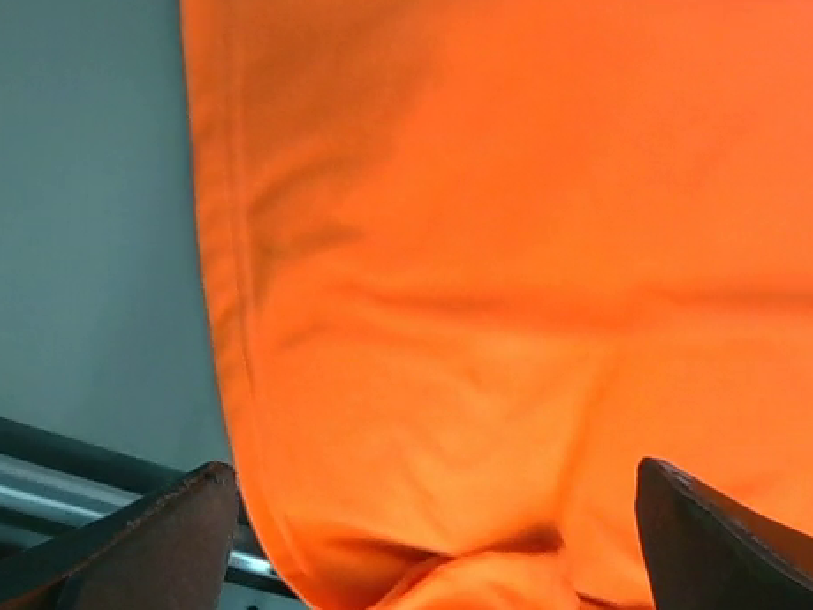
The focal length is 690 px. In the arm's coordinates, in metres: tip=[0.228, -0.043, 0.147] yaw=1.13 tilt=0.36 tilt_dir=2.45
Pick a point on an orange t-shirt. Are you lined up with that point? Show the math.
Orange t-shirt: at (547, 227)
Where the gripper would land: (403, 263)
Gap right in the image ~ 0.055 m
Gap up in the image ~ 0.013 m
Image right, in the arm's axes = (cos(yaw), sin(yaw)) = (cos(1.13), sin(1.13)) = (0.427, 0.904)
Image up, in the arm's axes = (-sin(yaw), cos(yaw)) = (-0.904, 0.427)
Move = gap right * image right + gap up * image up = 0.055 * (0.427, 0.904) + 0.013 * (-0.904, 0.427) = (0.012, 0.055) m
New position = tip + move = (0.228, -0.043) + (0.012, 0.055) = (0.240, 0.012) m
Length of the move = sqrt(0.012**2 + 0.055**2) = 0.056 m
Lined up (within 0.02 m)? 0.056 >= 0.02, so no
